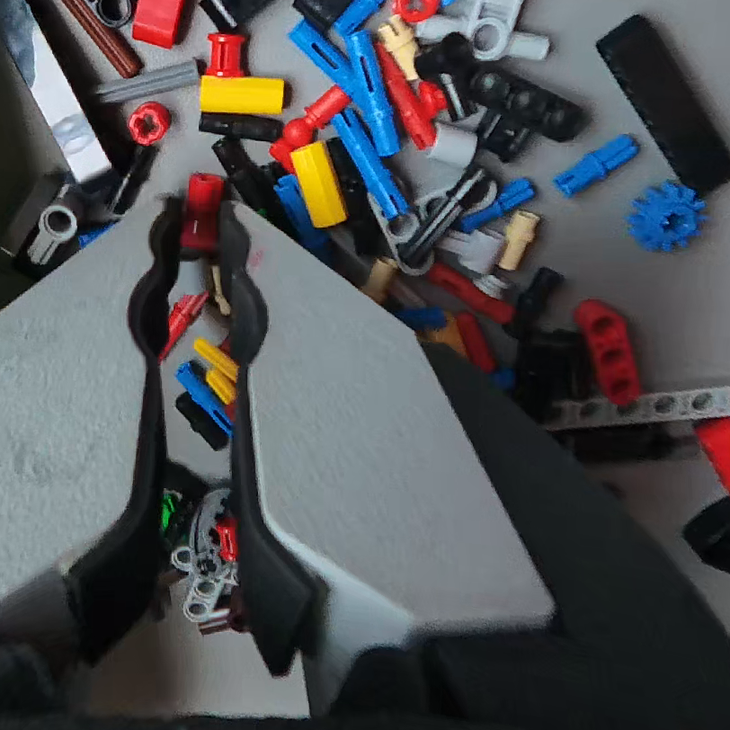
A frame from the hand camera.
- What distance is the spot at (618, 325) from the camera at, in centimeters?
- The spot at (618, 325) sits about 17.0 cm away.
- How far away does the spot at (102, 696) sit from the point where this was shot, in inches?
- It's 8.6 in away.
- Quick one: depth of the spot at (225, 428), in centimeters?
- Depth: 17.3 cm.
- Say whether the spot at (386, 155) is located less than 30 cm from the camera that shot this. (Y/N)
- Y
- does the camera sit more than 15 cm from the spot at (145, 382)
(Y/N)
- N
